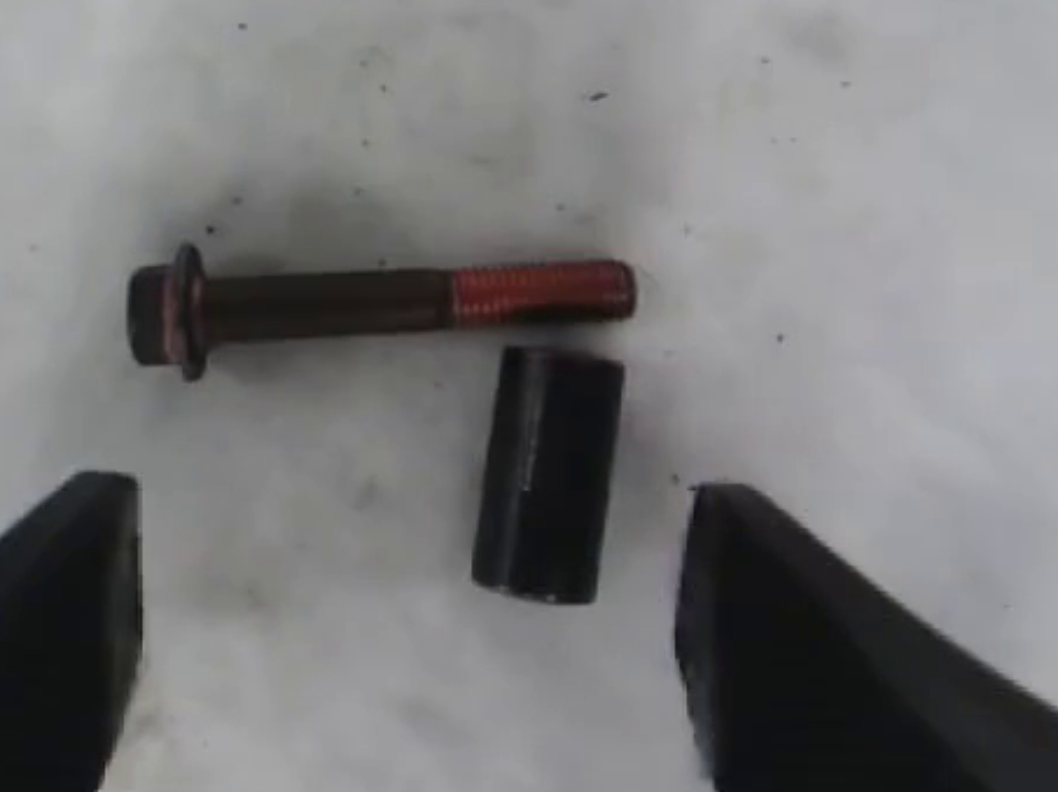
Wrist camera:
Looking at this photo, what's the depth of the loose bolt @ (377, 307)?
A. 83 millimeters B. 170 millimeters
B.

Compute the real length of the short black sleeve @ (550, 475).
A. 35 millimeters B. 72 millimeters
A.

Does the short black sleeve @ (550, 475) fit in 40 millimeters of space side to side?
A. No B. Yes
B.

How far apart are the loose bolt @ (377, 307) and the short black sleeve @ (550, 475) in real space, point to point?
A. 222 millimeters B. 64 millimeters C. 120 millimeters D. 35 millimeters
D.

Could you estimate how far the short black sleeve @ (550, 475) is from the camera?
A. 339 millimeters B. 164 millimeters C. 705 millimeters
B.

